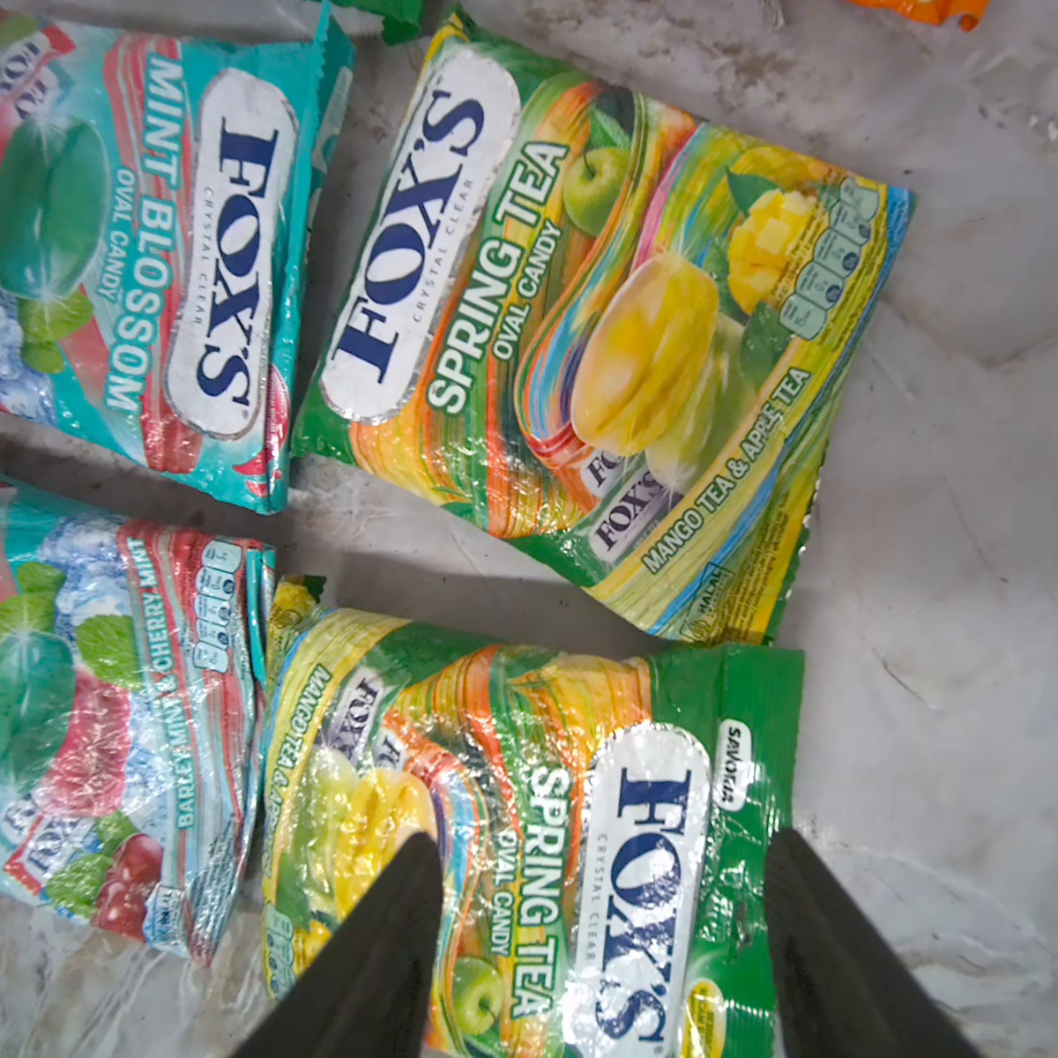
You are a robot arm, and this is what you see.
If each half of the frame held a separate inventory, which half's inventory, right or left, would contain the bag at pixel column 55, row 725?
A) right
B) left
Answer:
B
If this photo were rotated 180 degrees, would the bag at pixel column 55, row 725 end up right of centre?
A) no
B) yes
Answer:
B
